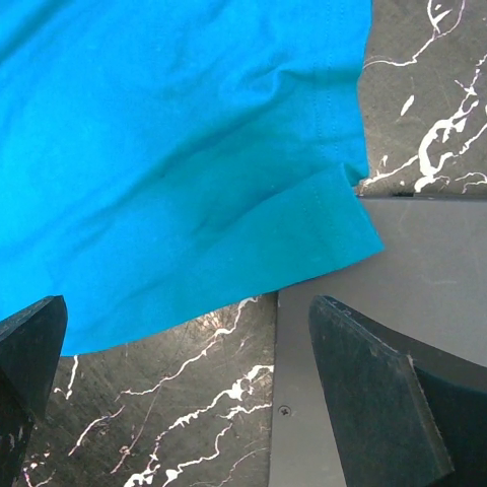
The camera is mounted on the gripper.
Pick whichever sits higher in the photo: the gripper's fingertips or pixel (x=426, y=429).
The gripper's fingertips.
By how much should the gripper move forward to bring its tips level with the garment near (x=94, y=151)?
4.6 inches.
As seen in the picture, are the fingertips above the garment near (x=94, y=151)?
No.
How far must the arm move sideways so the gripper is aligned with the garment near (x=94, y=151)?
Left by 1.8 inches.
